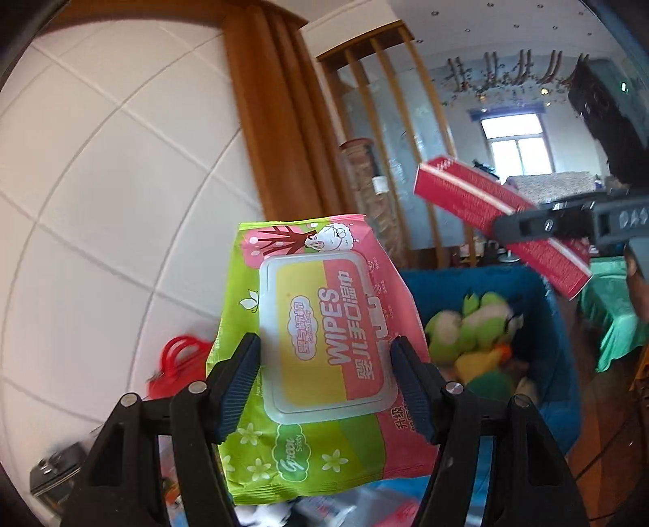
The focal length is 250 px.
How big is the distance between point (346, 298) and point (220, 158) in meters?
0.82

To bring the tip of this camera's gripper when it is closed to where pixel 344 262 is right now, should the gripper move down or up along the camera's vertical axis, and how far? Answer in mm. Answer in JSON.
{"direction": "up", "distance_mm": 41}

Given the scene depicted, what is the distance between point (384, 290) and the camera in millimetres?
133

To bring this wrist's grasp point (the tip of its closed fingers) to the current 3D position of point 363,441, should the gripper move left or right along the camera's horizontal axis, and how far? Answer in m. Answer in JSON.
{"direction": "right", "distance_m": 0.019}

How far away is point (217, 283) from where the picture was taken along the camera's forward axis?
73.1cm

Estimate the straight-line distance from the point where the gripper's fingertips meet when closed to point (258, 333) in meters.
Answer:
0.03

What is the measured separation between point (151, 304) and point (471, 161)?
4.10m

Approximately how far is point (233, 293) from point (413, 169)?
1.53m

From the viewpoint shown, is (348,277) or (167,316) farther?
(167,316)

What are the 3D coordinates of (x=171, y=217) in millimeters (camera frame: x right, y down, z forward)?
(-434, -160, 615)

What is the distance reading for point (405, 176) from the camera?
142.7 cm

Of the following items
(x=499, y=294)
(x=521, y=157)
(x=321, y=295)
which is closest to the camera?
(x=321, y=295)

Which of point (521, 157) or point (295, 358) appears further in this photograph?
point (521, 157)

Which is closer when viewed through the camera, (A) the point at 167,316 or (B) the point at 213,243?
(A) the point at 167,316

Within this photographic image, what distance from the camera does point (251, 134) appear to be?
28.89 inches

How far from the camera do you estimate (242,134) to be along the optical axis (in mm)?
812

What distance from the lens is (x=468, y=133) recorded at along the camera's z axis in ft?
9.27

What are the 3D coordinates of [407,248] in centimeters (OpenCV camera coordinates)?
(55.5, -15.8, 155.6)

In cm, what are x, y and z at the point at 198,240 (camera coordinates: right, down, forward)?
(-37.3, -9.8, 68.6)

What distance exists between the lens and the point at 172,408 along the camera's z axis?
60 mm

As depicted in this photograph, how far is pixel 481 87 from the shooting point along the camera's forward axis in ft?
6.88

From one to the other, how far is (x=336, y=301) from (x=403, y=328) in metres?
0.04

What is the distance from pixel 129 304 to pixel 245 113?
711 mm

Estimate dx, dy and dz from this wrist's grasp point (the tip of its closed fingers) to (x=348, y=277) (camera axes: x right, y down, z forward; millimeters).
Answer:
(14, -32, 5)

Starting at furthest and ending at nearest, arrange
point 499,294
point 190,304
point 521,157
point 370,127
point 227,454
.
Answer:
point 521,157, point 370,127, point 190,304, point 499,294, point 227,454

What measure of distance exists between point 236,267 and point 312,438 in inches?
4.11

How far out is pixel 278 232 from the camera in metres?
0.16
